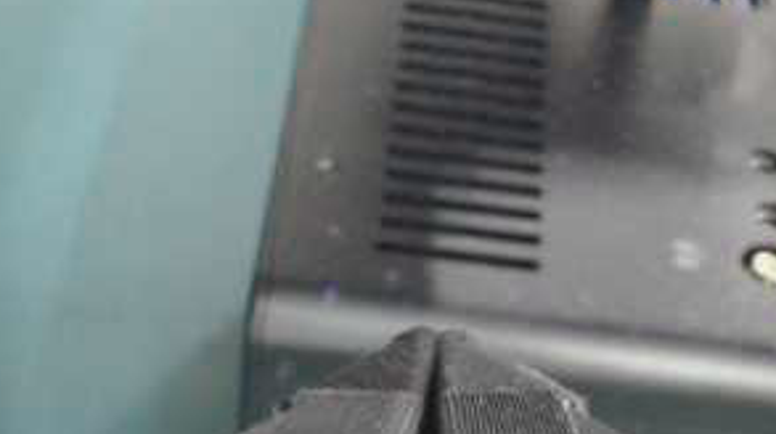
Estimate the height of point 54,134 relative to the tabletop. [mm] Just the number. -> 0
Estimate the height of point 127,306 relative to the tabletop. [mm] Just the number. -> 0
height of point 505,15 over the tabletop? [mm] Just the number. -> 187
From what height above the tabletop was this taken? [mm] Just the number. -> 391
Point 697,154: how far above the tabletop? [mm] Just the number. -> 187
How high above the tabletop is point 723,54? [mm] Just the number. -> 188
